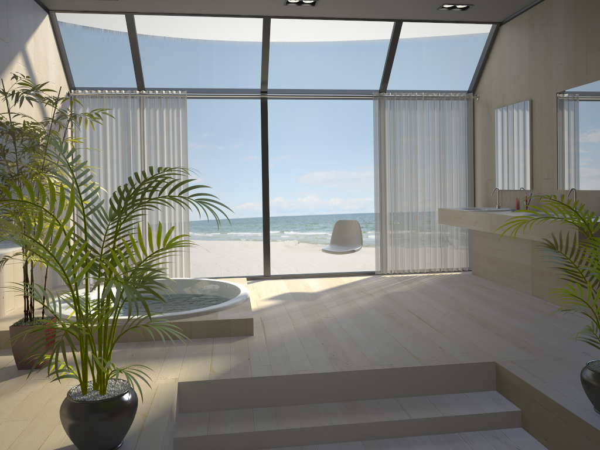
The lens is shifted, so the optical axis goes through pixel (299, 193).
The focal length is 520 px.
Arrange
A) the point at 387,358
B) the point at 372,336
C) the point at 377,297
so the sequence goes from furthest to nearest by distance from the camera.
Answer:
the point at 377,297 → the point at 372,336 → the point at 387,358

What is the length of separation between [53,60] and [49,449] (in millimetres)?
3964

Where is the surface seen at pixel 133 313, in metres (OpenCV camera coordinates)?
(-1.38, 0.99, 4.30)

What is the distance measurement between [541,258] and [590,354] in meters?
1.60

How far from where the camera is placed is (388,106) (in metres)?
5.91

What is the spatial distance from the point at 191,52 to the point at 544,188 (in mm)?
12851

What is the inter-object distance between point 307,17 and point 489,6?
176 cm

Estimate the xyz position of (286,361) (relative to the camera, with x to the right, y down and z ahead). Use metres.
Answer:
(-0.08, 1.01, 3.13)

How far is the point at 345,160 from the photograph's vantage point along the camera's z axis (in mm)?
16185

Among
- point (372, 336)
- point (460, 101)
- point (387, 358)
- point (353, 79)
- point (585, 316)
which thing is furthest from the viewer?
point (353, 79)

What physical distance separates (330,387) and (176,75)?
13935 millimetres

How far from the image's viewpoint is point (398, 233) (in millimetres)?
5992

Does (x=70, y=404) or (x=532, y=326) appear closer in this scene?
(x=70, y=404)

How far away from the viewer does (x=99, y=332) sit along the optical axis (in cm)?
203

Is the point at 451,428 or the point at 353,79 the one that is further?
the point at 353,79

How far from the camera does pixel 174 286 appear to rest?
5.09 meters

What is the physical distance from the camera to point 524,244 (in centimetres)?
491

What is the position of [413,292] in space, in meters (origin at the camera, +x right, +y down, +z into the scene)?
(1.11, 0.96, 5.06)

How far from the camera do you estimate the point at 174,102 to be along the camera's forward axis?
5.60m

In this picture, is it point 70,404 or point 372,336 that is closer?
point 70,404

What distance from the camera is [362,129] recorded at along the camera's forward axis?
52.9ft

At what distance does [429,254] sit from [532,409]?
3345mm

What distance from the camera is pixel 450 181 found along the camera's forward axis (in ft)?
19.8
